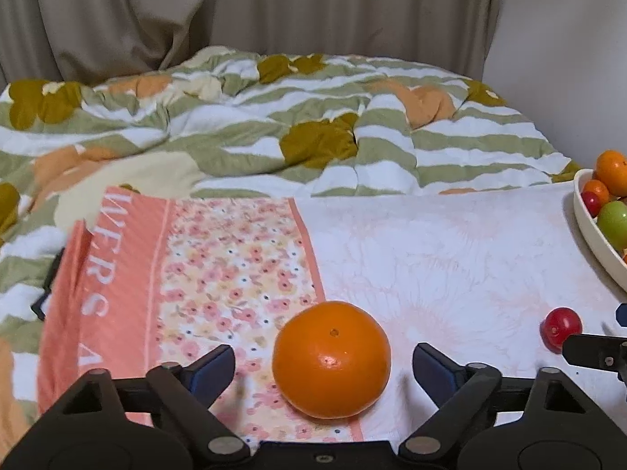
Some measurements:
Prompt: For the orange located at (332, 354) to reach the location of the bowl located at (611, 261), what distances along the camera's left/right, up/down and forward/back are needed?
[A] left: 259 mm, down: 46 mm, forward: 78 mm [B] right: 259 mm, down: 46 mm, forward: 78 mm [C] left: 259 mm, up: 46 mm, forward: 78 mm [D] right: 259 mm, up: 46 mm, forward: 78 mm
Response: [D] right: 259 mm, up: 46 mm, forward: 78 mm

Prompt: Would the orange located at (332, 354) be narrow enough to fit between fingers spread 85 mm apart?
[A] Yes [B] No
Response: [A] Yes

